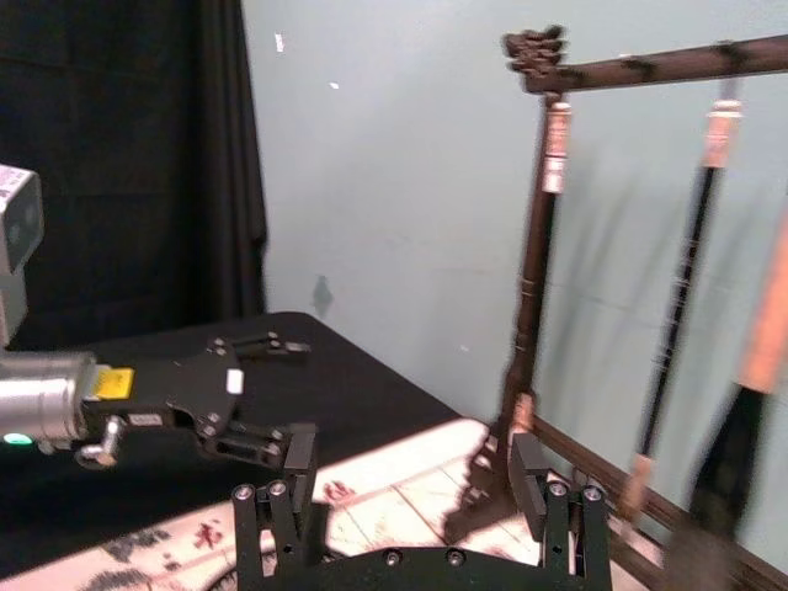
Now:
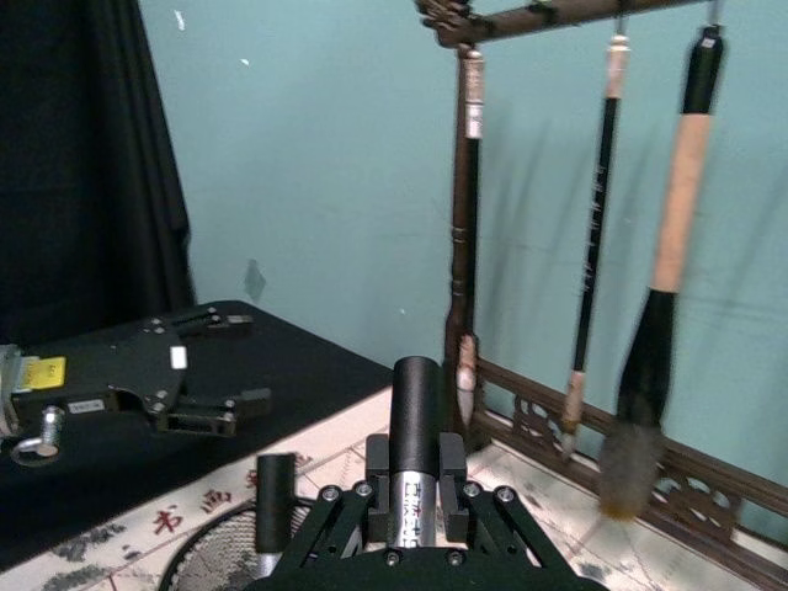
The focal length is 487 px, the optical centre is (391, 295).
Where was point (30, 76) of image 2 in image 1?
[143, 91]
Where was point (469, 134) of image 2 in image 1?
[548, 188]
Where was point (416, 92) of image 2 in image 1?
[499, 130]
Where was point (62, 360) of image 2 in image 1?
[130, 372]
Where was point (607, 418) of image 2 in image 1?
[674, 512]
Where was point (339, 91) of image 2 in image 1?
[421, 122]
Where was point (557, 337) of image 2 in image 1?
[626, 402]
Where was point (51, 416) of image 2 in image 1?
[113, 426]
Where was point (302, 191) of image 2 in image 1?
[375, 215]
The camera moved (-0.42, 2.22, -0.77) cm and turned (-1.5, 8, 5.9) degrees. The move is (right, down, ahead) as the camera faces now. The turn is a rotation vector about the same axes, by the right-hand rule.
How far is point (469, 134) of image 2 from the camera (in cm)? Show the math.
Same point in image 1: (548, 188)
Lens distortion: small
Corrected for the turn = (548, 188) rotated by (1.5, -8, -5.9) degrees = (465, 167)
Disparity in y = 167 − 134 = 33 px
Pixels from centre = 167 − 295 = -128 px
Depth = (focal length × move down − pixels from centre × move ahead) / disparity = (487 × 2.22 − (-128) × (-0.77)) / 33 = (1081.14 − 98.56) / 33 = 982.58 / 33 = 29.8 cm
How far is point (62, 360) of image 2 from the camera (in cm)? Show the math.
Same point in image 1: (130, 372)
Lens distortion: small
Corrected for the turn = (130, 372) rotated by (1.5, -8, -5.9) degrees = (46, 398)
Disparity in y = 398 − 360 = 38 px
Pixels from centre = 398 − 295 = 103 px
Depth = (focal length × move down − pixels from centre × move ahead) / disparity = (487 × 2.22 − 103 × (-0.77)) / 38 = (1081.14 − (-79.31)) / 38 = 1160.45 / 38 = 30.5 cm
